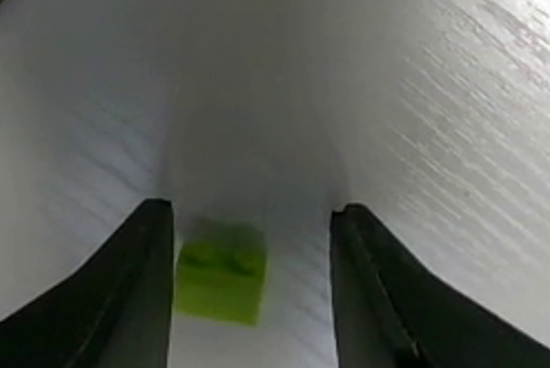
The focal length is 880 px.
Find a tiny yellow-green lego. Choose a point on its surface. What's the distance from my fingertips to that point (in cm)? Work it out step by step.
Where the fingertips would meet: pixel (249, 209), depth: about 14.9 cm
Tiny yellow-green lego: pixel (221, 279), depth: about 15.4 cm
Forward = object depth - fingertip depth = 15.4 - 14.9 = 0.5 cm
Right of the fingertips: about -0.5 cm
Down from the fingertips: about 1.3 cm
Distance = sqrt(forward^2 + right^2 + down^2) = sqrt(0.5^2 + (-0.5)^2 + 1.3^2) = 1.5 cm
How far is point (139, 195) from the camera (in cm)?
15.5
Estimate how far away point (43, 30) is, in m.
0.146
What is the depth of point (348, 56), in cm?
14.4
